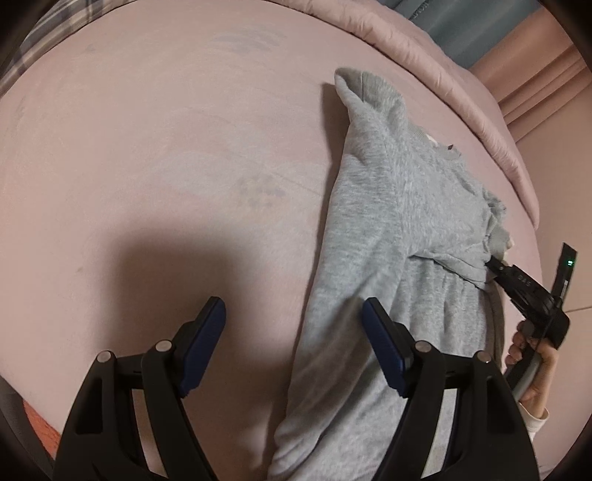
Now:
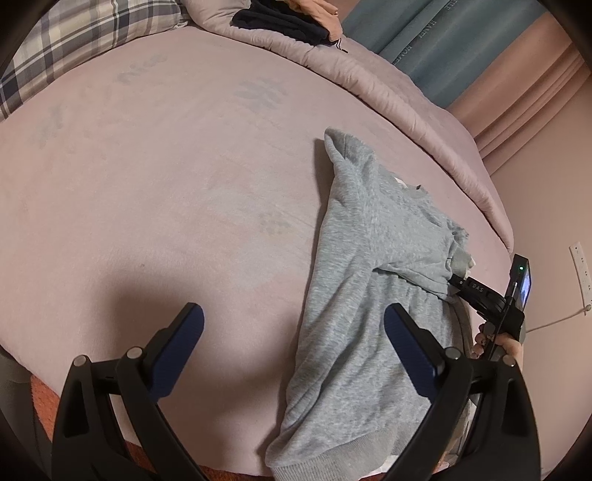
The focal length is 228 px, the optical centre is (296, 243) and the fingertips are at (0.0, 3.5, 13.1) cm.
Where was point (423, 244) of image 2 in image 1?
[462, 219]
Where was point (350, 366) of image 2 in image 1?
[367, 395]
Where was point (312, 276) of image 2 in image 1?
[317, 271]
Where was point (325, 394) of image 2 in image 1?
[332, 433]
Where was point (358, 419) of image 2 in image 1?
[368, 454]
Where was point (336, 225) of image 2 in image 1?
[353, 192]
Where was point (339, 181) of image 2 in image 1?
[356, 130]
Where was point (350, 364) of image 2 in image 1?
[367, 393]
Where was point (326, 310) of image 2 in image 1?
[335, 329]
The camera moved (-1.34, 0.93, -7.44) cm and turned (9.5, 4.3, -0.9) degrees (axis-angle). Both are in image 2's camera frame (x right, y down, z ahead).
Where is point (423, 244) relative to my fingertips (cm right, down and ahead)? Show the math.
In image 1: (462, 219)
Lens distortion: too large to triangulate
Depth ≈ 28.4 cm
Right of the camera ≈ 17.7 cm
Down from the camera ≈ 0.1 cm
From the fingertips = (right, down, depth) − fingertips = (17.7, 0.1, 28.4) − (0.0, 3.5, 13.1) = (17.7, -3.4, 15.3) cm
Would the fingertips close on that exact spot? no
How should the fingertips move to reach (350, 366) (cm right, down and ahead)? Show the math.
In image 1: (367, 395)
Lens distortion: too large to triangulate
Depth ≈ 16.9 cm
Right of the camera ≈ 4.6 cm
Down from the camera ≈ 10.4 cm
From the fingertips = (right, down, depth) − fingertips = (4.6, 10.4, 16.9) − (0.0, 3.5, 13.1) = (4.6, 6.9, 3.8) cm
Would the fingertips close on that exact spot? no
